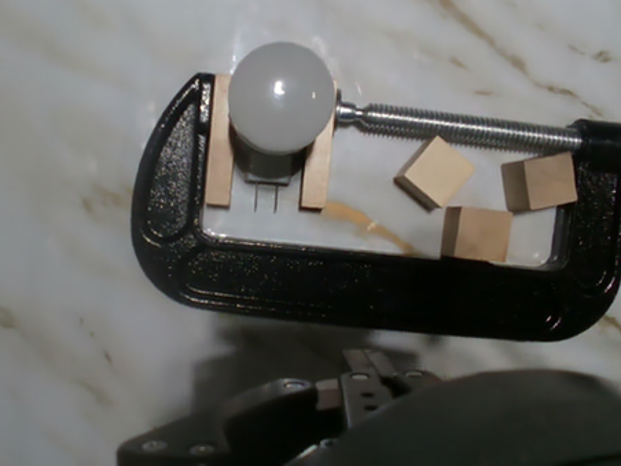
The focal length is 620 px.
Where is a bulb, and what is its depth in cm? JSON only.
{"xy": [280, 99], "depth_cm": 27.5}
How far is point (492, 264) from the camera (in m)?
0.372
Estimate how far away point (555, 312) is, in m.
0.374
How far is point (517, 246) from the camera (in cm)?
38.8
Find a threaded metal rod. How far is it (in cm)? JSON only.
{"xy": [381, 120], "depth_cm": 36.7}
